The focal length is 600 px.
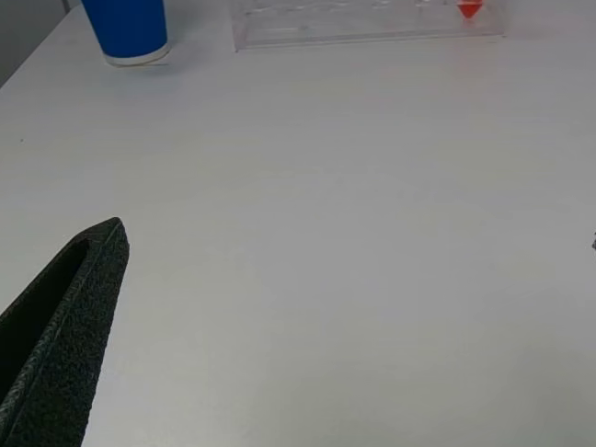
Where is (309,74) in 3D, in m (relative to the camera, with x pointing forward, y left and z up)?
(0.491, -0.010, 0.121)

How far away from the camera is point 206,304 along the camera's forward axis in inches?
11.58

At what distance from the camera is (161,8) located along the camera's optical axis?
0.531 m

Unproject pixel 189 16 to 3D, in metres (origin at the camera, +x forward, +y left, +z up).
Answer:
(0.630, 0.113, 0.215)

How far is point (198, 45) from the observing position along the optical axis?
56.3cm

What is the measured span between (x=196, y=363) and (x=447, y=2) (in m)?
0.408

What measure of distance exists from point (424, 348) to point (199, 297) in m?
0.114

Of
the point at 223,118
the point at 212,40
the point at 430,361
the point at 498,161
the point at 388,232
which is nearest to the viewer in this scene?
the point at 430,361

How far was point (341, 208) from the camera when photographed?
347 millimetres

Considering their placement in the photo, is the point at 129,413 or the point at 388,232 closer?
the point at 129,413

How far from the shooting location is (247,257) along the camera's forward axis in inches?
12.57

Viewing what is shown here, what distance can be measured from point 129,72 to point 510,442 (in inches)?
17.45

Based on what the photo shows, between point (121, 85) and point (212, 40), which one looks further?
point (212, 40)

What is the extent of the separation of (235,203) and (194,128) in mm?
104

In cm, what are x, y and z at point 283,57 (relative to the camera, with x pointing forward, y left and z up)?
(52.7, 1.2, 14.5)

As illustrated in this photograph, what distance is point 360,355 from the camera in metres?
0.260

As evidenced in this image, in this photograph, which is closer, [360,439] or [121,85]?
[360,439]

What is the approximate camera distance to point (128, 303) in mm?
299

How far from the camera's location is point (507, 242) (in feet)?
1.020

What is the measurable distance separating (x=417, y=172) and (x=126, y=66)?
305 mm

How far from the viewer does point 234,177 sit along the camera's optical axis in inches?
15.07

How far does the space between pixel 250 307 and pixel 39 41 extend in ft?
2.010

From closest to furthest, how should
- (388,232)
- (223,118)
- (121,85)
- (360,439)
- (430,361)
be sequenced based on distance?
(360,439) < (430,361) < (388,232) < (223,118) < (121,85)
